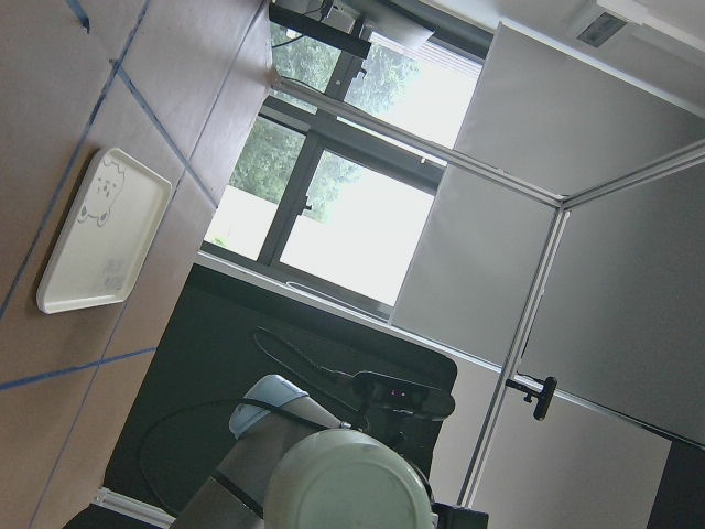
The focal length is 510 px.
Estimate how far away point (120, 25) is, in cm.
56.6
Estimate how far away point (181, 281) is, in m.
1.325
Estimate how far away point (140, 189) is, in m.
0.796
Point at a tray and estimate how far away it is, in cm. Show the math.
Pixel: (118, 208)
Endpoints: (76, 308), (137, 162)
Apparent size = √((137 - 76)² + (308 - 162)²) = 158 px
True size ≈ 22.5 cm
Distance from the camera = focal length × true size / apparent size = 510 × 22.5 / 158 = 72.6 cm
